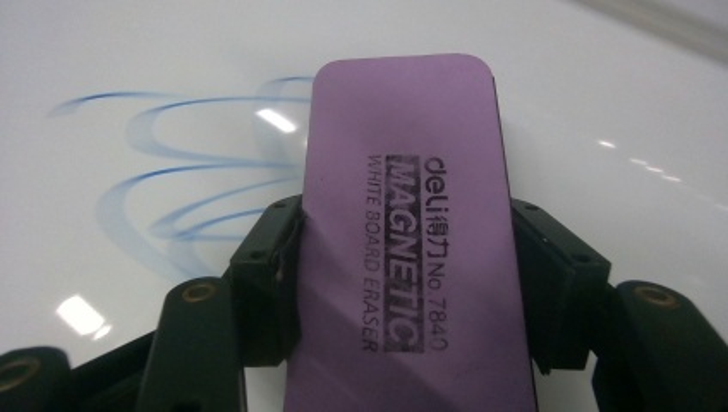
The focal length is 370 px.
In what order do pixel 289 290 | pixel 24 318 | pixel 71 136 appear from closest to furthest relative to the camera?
pixel 289 290
pixel 24 318
pixel 71 136

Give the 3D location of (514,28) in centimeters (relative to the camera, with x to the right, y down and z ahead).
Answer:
(6.0, -7.1, 14.8)

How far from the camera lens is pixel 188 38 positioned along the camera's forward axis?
0.483ft

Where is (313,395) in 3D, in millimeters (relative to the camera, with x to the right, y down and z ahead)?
(-9, 36, 70)

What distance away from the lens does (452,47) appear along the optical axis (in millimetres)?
144

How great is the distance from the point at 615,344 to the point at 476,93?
0.058 m

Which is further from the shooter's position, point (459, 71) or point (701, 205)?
point (701, 205)

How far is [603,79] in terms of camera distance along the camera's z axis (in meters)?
0.139

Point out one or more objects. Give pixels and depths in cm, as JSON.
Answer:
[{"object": "purple rectangular foam eraser", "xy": [412, 225], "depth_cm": 7.8}, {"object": "blue scribble", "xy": [189, 182], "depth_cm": 12.4}]

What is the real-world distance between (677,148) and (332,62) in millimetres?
123

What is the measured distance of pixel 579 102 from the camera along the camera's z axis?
135 millimetres

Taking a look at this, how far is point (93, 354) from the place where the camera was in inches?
4.12

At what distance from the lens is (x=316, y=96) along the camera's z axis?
91 mm

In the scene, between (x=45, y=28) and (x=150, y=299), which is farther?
(x=45, y=28)

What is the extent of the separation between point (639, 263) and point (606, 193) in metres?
0.024

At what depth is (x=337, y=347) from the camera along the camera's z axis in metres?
0.072

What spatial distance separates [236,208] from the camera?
12.0 cm

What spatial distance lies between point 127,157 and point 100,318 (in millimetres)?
54
